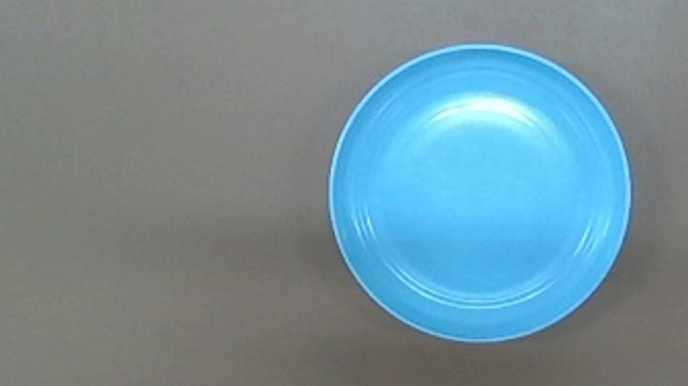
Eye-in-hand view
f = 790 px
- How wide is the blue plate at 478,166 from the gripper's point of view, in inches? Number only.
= 7.7
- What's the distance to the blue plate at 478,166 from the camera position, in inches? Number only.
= 21.0
